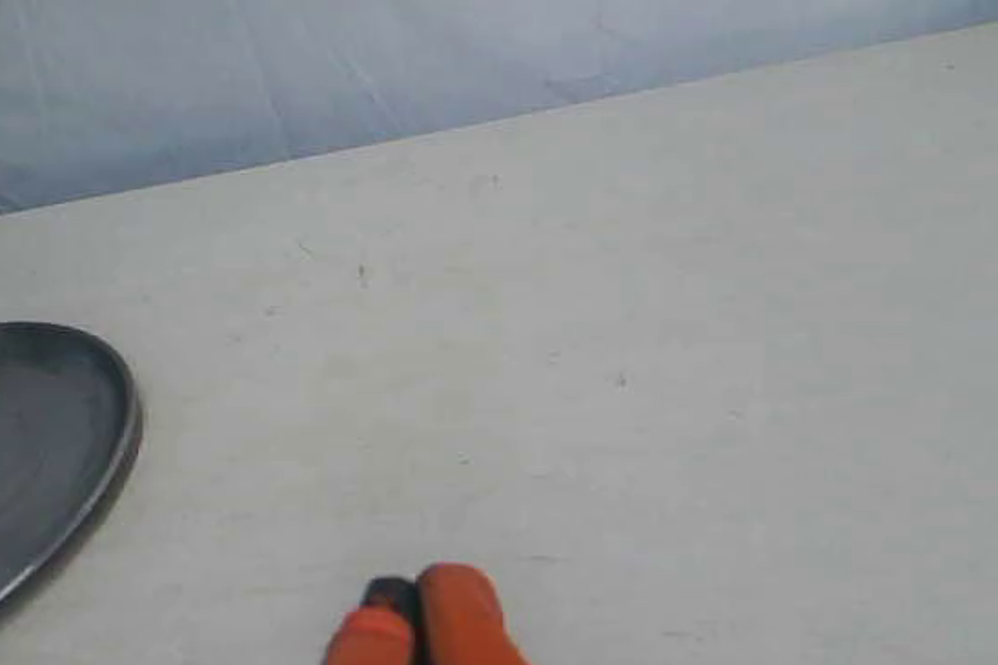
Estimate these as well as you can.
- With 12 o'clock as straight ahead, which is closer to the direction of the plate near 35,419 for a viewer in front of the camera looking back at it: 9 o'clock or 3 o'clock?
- 3 o'clock
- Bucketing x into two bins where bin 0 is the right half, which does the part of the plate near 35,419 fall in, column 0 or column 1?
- Column 1
